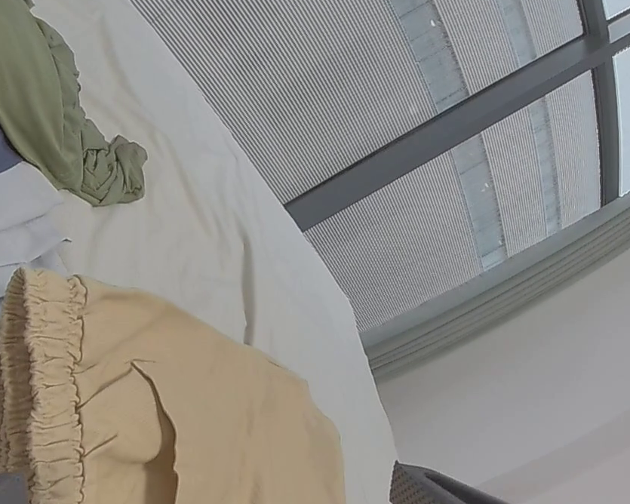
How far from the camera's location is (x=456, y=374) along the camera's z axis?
84.20 inches

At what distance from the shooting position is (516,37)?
150.7 centimetres

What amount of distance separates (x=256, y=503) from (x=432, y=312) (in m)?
1.921

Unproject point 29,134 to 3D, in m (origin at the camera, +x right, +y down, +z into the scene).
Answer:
(-0.189, -0.086, 0.214)

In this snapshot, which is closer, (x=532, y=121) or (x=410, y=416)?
(x=532, y=121)

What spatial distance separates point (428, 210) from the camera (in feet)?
6.036

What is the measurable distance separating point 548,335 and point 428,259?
79.7 centimetres

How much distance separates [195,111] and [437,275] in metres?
1.597

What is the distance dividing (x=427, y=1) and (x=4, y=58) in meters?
1.575

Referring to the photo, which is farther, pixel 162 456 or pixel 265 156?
pixel 265 156

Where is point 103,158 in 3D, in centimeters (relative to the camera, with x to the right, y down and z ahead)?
(-19.1, -9.1, 32.3)

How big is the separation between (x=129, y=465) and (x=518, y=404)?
216.5 cm

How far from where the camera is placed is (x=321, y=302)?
3.420ft

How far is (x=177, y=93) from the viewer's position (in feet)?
2.492

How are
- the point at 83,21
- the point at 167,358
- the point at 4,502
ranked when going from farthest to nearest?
1. the point at 83,21
2. the point at 167,358
3. the point at 4,502

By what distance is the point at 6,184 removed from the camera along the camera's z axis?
0.187 meters

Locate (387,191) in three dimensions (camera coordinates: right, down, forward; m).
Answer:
(0.318, -0.262, 1.732)

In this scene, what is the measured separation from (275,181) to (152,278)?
138.2cm

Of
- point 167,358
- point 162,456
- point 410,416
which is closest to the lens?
point 162,456

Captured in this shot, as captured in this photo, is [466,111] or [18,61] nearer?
[18,61]

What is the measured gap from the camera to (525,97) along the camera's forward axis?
61.85 inches

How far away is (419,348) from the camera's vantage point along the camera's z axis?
84.25 inches

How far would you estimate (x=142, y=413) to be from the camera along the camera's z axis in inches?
6.36
